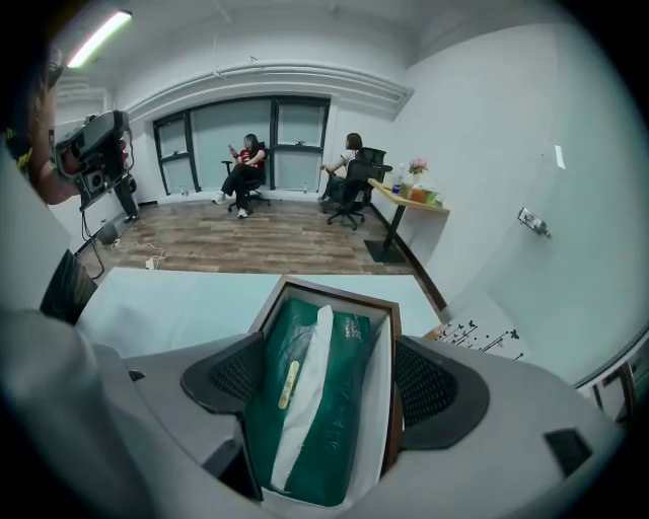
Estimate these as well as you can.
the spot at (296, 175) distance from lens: 2.61 m.
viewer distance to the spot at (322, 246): 1.67 m.
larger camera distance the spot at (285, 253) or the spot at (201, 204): The spot at (201, 204).
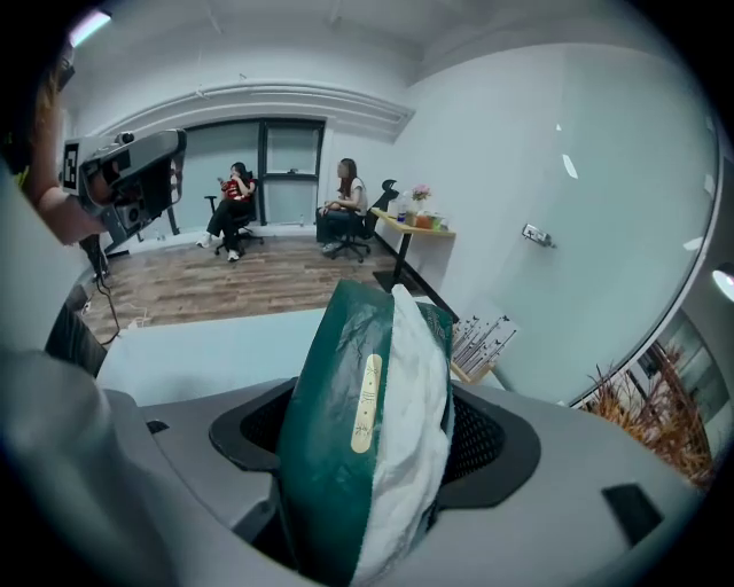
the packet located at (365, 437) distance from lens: 0.06 m.
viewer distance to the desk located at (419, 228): 1.29 m.
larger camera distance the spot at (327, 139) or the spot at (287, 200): The spot at (287, 200).
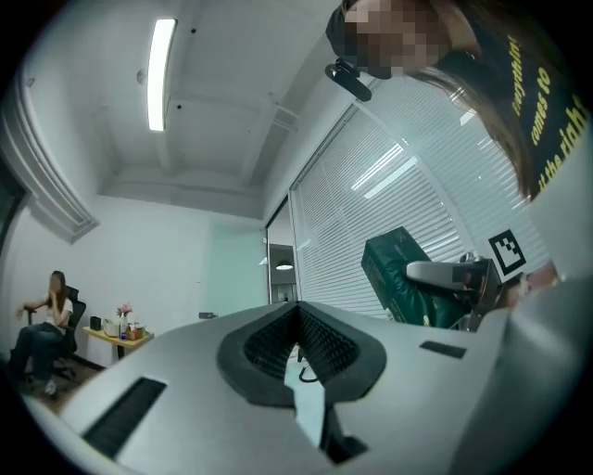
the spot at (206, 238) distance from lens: 1.77 m.
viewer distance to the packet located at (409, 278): 0.15 m.
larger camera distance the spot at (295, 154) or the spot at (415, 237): The spot at (295, 154).
